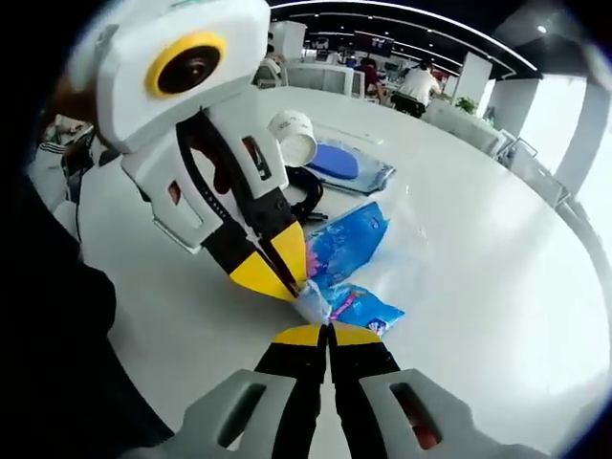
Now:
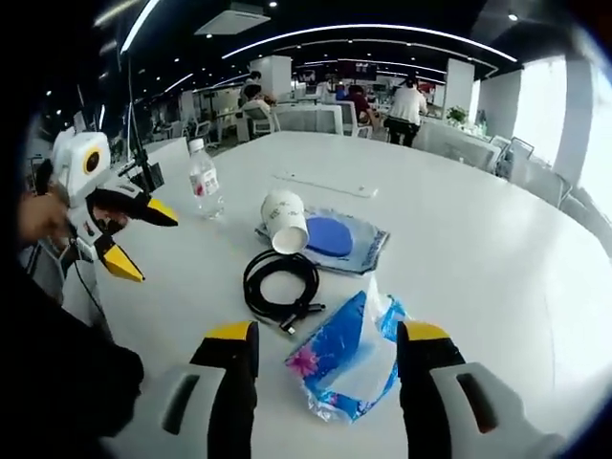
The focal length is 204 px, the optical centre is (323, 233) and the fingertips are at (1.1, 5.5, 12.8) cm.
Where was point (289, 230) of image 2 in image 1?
[299, 138]
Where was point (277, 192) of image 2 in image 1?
[288, 111]
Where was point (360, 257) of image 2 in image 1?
[366, 182]
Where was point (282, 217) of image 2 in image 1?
[292, 127]
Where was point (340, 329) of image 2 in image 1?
[349, 234]
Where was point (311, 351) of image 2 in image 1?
[312, 251]
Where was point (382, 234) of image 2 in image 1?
[388, 168]
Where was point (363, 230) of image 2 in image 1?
[370, 162]
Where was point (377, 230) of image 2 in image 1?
[383, 164]
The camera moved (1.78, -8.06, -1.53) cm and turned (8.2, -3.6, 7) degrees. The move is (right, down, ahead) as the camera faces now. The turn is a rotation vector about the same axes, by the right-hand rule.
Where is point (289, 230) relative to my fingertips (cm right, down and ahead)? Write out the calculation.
In image 1: (299, 138)
Lens distortion: too large to triangulate
Depth by eye ~ 27.8 cm
Right of the camera = (x - centre x) * depth / focal length = (289 - 323) * 27.8 / 204 = -4.6 cm
Down from the camera = (y - centre y) * depth / focal length = (230 - 233) * 27.8 / 204 = -0.4 cm
From the fingertips = (right, down, depth) - fingertips = (-4.6, -0.4, 27.8) - (1.1, 5.5, 12.8) = (-5.7, -5.9, 15.0) cm
Is that point where the fingertips would close? no
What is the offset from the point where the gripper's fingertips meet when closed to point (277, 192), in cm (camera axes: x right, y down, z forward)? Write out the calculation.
In image 1: (288, 111)
Lens distortion: too large to triangulate
Depth by eye ~ 32.6 cm
Right of the camera ~ -7.5 cm
Down from the camera ~ -6.8 cm
From the fingertips = (right, down, depth) - fingertips = (-7.5, -6.8, 32.6) - (1.1, 5.5, 12.8) = (-8.6, -12.3, 19.8) cm
Is that point where the fingertips would close? no
